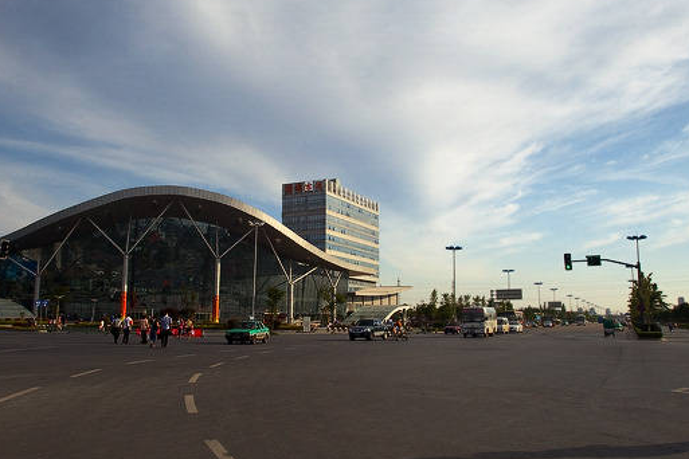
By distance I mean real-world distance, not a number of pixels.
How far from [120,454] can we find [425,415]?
4734 millimetres

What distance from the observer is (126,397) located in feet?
37.8

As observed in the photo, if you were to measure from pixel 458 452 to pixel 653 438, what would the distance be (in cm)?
278

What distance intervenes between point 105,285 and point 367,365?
64.8m

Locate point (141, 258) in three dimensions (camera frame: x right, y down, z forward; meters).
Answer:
(-25.30, 3.69, 77.01)

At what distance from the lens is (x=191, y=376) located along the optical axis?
626 inches

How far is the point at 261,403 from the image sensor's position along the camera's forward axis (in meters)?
11.0

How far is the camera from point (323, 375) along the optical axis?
54.9ft

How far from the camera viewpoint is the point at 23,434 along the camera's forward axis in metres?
7.86

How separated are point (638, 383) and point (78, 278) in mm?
75813

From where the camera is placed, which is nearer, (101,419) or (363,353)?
(101,419)

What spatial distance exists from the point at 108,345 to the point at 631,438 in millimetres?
30185

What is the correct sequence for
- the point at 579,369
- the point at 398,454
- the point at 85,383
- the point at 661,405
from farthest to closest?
the point at 579,369 > the point at 85,383 > the point at 661,405 > the point at 398,454

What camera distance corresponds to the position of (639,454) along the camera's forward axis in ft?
23.1

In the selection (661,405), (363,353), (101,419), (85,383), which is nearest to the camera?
(101,419)

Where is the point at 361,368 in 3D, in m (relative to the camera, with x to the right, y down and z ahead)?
(0.49, 4.19, 18.99)

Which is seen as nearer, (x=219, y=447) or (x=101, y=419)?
(x=219, y=447)

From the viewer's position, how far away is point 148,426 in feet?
28.1

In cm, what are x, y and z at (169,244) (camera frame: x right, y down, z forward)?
(-2144, 199, 7580)

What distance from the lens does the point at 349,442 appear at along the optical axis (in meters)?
7.61

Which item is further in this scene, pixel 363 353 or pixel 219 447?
pixel 363 353

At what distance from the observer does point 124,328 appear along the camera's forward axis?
36319 mm

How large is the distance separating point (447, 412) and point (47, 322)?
210 feet
